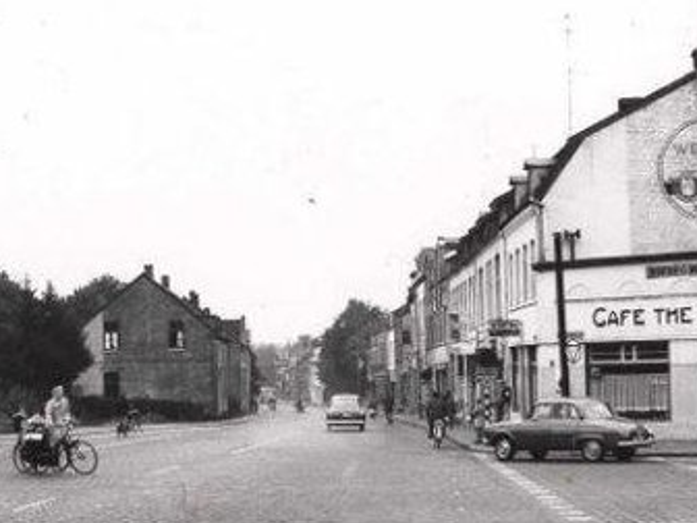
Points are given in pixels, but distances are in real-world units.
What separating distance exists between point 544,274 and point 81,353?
3254 centimetres

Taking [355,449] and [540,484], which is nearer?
[540,484]

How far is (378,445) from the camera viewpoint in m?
42.6

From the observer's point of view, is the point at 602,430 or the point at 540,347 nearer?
the point at 602,430

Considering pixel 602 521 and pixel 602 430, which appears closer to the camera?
pixel 602 521

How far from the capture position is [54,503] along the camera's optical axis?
755 inches

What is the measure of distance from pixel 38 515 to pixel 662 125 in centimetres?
3077

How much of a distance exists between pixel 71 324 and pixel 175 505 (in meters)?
51.2

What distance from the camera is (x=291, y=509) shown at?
59.9 feet

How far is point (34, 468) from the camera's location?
85.2 ft

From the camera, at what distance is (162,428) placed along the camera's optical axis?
74.1 metres

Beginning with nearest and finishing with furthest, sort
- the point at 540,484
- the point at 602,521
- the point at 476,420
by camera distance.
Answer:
the point at 602,521, the point at 540,484, the point at 476,420

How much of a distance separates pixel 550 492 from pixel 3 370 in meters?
50.7

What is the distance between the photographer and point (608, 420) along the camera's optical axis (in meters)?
31.1

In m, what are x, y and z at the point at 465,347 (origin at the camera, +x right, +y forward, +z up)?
(5.29, 62.09, -3.92)

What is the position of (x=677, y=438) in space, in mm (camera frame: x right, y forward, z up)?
(9318, 39412, -5052)

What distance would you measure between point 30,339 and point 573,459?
40.2 m

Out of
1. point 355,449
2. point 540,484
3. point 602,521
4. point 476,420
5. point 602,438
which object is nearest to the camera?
point 602,521

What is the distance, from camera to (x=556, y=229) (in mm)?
44084

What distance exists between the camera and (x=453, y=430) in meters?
55.3

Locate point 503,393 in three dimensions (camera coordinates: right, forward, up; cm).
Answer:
(481, 4289, -413)

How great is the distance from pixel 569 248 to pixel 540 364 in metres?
3.82

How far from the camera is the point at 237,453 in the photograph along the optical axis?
35.5m
